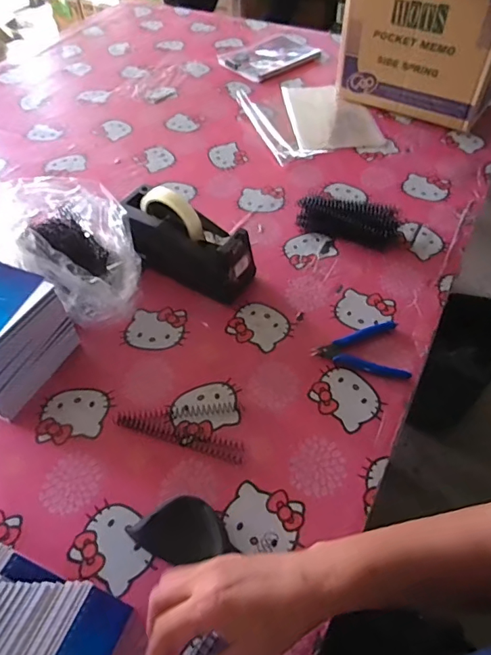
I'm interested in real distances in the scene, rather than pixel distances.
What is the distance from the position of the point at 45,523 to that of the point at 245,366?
28.4 cm

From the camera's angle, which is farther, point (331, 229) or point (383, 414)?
point (331, 229)

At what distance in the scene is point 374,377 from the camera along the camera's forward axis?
576 mm

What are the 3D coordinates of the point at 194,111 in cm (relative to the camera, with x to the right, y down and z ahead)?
(-11.1, -46.9, 98.9)

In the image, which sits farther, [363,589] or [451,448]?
[451,448]

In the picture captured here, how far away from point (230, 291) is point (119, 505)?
0.315m

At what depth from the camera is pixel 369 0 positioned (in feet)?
2.767

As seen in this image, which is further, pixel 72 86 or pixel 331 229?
pixel 72 86

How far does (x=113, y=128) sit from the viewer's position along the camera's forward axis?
95.7cm

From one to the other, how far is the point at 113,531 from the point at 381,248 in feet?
1.791

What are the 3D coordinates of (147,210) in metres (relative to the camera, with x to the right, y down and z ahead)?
(-0.137, -0.165, 0.637)

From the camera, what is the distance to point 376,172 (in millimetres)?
834

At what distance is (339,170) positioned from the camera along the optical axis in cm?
84.1

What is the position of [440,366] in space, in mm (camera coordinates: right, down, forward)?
(582, 116, 1354)

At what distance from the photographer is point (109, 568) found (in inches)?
17.76

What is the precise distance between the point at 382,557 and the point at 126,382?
366mm

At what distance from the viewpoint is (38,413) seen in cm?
55.7

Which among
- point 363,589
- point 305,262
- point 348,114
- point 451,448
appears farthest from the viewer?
point 451,448

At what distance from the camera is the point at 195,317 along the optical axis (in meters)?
0.641

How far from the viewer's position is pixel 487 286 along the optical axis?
172.6 centimetres

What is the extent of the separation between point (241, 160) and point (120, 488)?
0.635m

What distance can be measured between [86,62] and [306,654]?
4.302ft

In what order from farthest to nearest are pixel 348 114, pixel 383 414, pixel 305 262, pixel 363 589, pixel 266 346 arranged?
pixel 348 114 > pixel 305 262 > pixel 266 346 > pixel 383 414 > pixel 363 589
